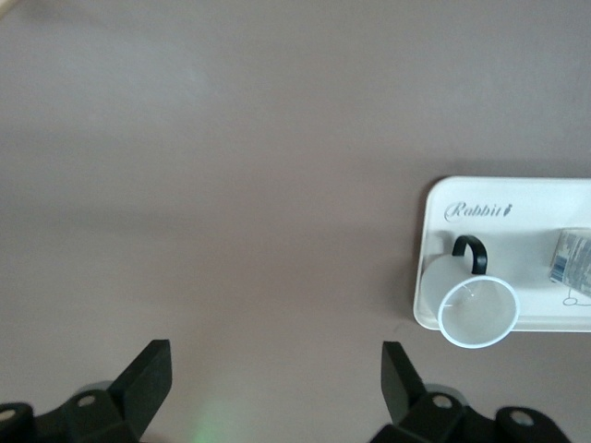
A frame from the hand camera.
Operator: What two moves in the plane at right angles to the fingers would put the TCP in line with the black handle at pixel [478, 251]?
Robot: 21.9 cm right and 1.0 cm up, then it's aligned.
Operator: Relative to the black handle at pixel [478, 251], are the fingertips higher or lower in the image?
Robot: In the image, the fingertips appear lower than the black handle at pixel [478, 251].
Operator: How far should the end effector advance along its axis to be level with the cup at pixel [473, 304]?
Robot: About 32.5 cm along the axis.
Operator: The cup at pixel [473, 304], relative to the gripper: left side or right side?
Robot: From what I can see, right.
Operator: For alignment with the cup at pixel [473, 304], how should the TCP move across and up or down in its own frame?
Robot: The alignment correction needed for the cup at pixel [473, 304] in the gripper's own frame is 25.2 cm right and 7.6 cm down.
